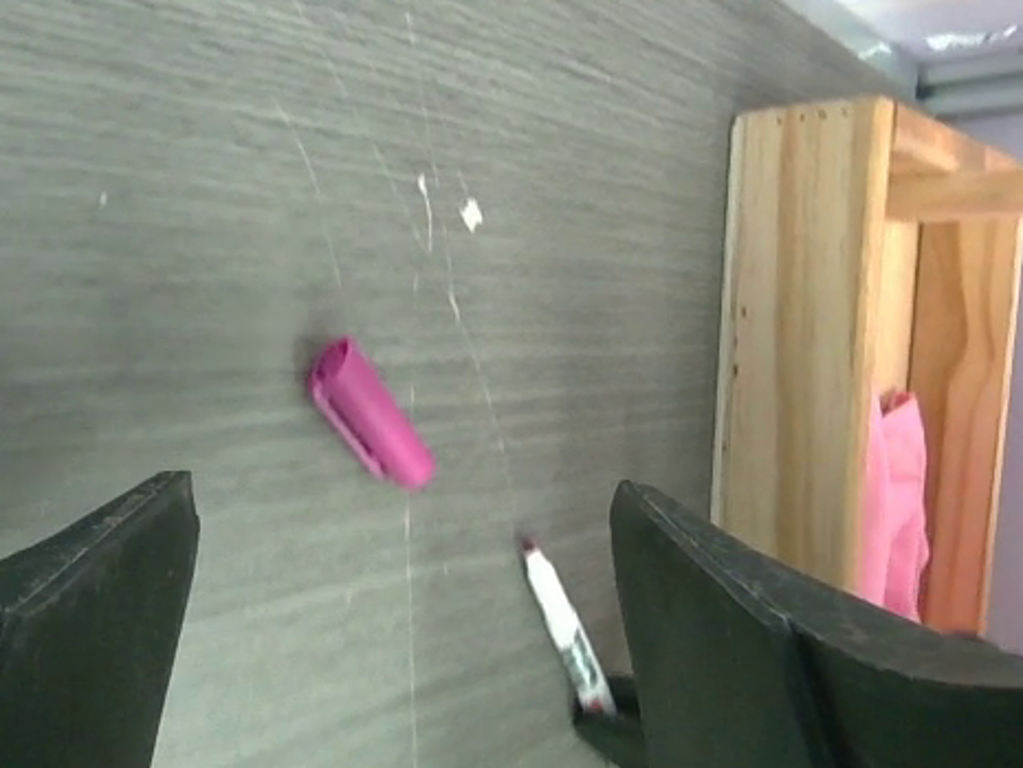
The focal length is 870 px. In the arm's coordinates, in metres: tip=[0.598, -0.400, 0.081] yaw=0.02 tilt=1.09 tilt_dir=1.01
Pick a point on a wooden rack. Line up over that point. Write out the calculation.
Wooden rack: at (876, 221)
Where the gripper would land: (240, 466)
Gap right in the picture ≈ 0.212 m
Gap up in the picture ≈ 0.071 m
Picture right, in the arm's axes = (cos(yaw), sin(yaw)) = (cos(0.02), sin(0.02)) = (1.000, 0.020)
Picture up, in the arm's axes = (-sin(yaw), cos(yaw)) = (-0.020, 1.000)
Move = gap right × picture right + gap up × picture up = 0.212 × (1.000, 0.020) + 0.071 × (-0.020, 1.000) = (0.211, 0.075) m
Target = tip + move = (0.598, -0.400) + (0.211, 0.075) = (0.809, -0.325) m
Distance to move = √(0.211² + 0.075²) = 0.224 m
Lined up before the move (within 0.02 m)? 0.224 ≥ 0.02, so no
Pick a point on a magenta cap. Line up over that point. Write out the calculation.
Magenta cap: at (348, 390)
Where the gripper would land: (240, 466)
Gap right in the picture ≈ 0.020 m
Gap up in the picture ≈ 0.017 m
Picture right, in the arm's axes = (cos(yaw), sin(yaw)) = (cos(0.02), sin(0.02)) = (1.000, 0.020)
Picture up, in the arm's axes = (-sin(yaw), cos(yaw)) = (-0.020, 1.000)
Move = gap right × picture right + gap up × picture up = 0.020 × (1.000, 0.020) + 0.017 × (-0.020, 1.000) = (0.020, 0.017) m
Target = tip + move = (0.598, -0.400) + (0.020, 0.017) = (0.618, -0.383) m
Distance to move = √(0.020² + 0.017²) = 0.026 m
Lined up before the move (within 0.02 m)? 0.026 ≥ 0.02, so no
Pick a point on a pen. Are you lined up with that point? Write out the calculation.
Pen: at (562, 623)
Where the gripper would land: (240, 466)
Gap right in the picture ≈ 0.118 m
Gap up in the picture ≈ -0.059 m
Picture right, in the arm's axes = (cos(yaw), sin(yaw)) = (cos(0.02), sin(0.02)) = (1.000, 0.020)
Picture up, in the arm's axes = (-sin(yaw), cos(yaw)) = (-0.020, 1.000)
Move = gap right × picture right + gap up × picture up = 0.118 × (1.000, 0.020) + (-0.059) × (-0.020, 1.000) = (0.119, -0.057) m
Target = tip + move = (0.598, -0.400) + (0.119, -0.057) = (0.717, -0.457) m
Distance to move = √(0.119² + (-0.057)²) = 0.132 m
Lined up (within 0.02 m)? 0.132 ≥ 0.02, so no
